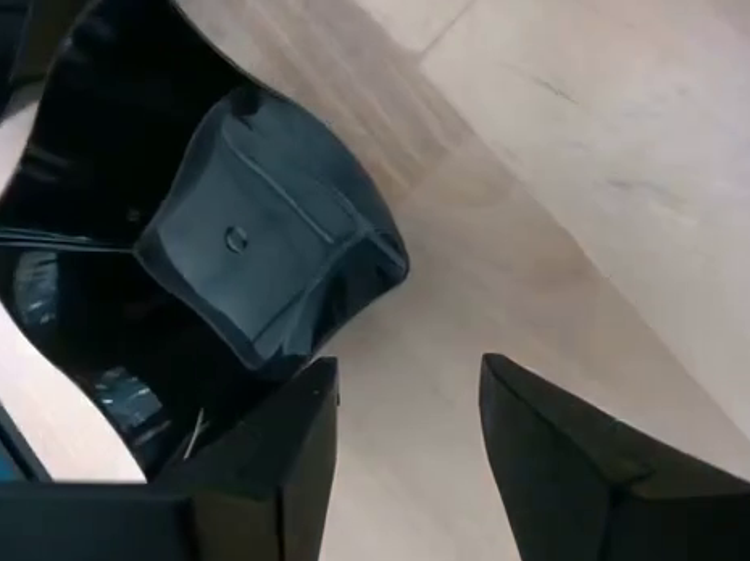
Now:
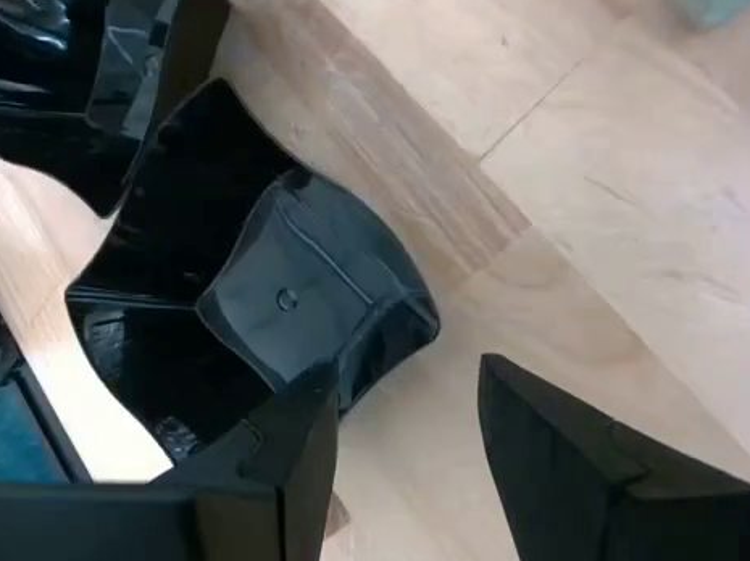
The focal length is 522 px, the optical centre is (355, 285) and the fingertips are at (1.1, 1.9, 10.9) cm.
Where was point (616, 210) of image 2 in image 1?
[564, 113]
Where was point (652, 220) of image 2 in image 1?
[600, 123]
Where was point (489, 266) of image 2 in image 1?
[428, 181]
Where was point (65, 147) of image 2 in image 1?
out of view
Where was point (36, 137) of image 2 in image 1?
out of view
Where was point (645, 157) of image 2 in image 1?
[595, 51]
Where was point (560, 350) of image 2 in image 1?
[507, 272]
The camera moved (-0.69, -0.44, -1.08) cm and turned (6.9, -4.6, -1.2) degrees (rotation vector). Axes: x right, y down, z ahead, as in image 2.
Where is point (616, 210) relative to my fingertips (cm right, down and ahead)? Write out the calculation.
Same point in image 1: (564, 113)
Lens distortion: small
Corrected for the turn = (564, 113) rotated by (-6.9, 4.6, 1.2) degrees = (610, 180)
Disparity in y = 180 − 210 = -30 px
Pixels from centre = 180 − 285 = -105 px
Depth = (focal length × move down − pixels from centre × move ahead) ÷ disparity = (522 × (-0.44) − (-105) × (-1.08)) ÷ (-30) = (-229.68 − 113.4) ÷ (-30) = -343.08 ÷ (-30) = 11.4 cm
Right of the camera = (x − centre x) × depth ÷ focal length = (616 − 355) × 11.4 ÷ 522 = 5.7 cm
Down from the camera = (y − centre y) × depth ÷ focal length = (210 − 285) × 11.4 ÷ 522 = -1.6 cm
From the fingertips = (right, down, depth) − fingertips = (5.7, -1.6, 11.4) − (1.1, 1.9, 10.9) = (4.6, -3.5, 0.5) cm
Between the fingers? no
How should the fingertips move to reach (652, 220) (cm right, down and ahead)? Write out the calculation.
Same point in image 1: (600, 123)
Lens distortion: small
Corrected for the turn = (600, 123) rotated by (-6.9, 4.6, 1.2) degrees = (648, 190)
Disparity in y = 190 − 220 = -30 px
Pixels from centre = 190 − 285 = -95 px
Depth = (focal length × move down − pixels from centre × move ahead) ÷ disparity = (522 × (-0.44) − (-95) × (-1.08)) ÷ (-30) = (-229.68 − 102.6) ÷ (-30) = -332.28 ÷ (-30) = 11.1 cm
Right of the camera = (x − centre x) × depth ÷ focal length = (652 − 355) × 11.1 ÷ 522 = 6.3 cm
Down from the camera = (y − centre y) × depth ÷ focal length = (220 − 285) × 11.1 ÷ 522 = -1.4 cm
From the fingertips = (right, down, depth) − fingertips = (6.3, -1.4, 11.1) − (1.1, 1.9, 10.9) = (5.2, -3.3, 0.2) cm
Between the fingers? no
